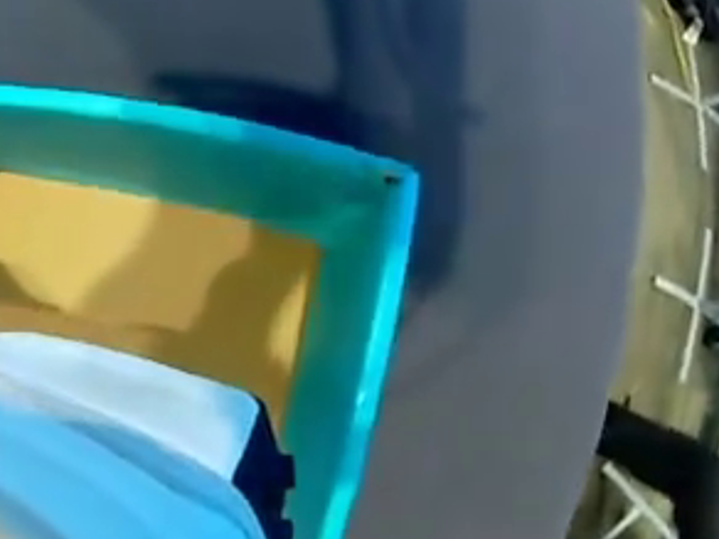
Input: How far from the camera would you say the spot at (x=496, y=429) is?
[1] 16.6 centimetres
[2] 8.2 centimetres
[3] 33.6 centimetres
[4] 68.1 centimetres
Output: 3
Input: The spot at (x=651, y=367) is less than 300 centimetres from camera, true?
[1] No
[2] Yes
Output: 2
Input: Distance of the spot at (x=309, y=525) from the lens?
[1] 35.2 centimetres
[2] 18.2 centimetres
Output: 2
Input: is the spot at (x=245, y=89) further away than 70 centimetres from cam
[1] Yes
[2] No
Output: 2
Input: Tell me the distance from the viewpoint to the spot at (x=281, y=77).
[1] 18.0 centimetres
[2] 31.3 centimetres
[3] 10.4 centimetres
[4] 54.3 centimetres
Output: 2
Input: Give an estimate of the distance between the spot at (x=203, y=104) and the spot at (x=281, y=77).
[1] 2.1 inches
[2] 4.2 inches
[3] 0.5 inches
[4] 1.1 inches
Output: 1
